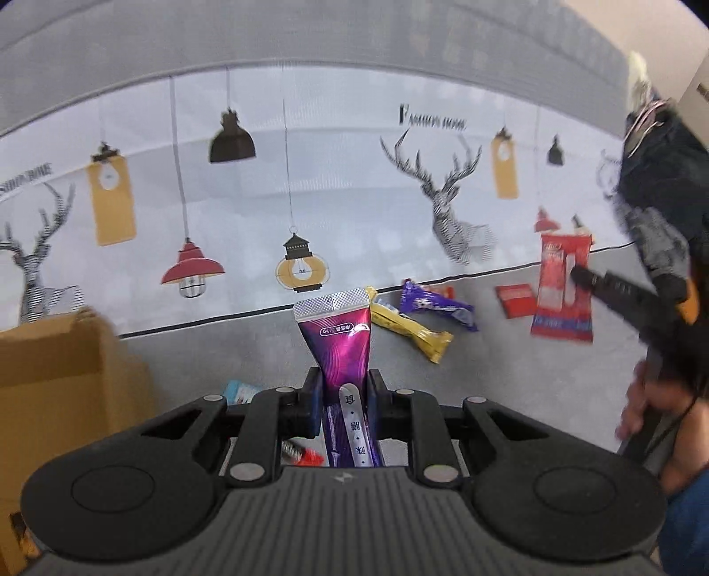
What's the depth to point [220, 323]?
0.348 m

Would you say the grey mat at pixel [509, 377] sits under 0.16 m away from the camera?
nope

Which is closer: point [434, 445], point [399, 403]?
point [434, 445]

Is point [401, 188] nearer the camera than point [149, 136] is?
nope

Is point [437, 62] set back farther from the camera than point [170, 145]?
yep

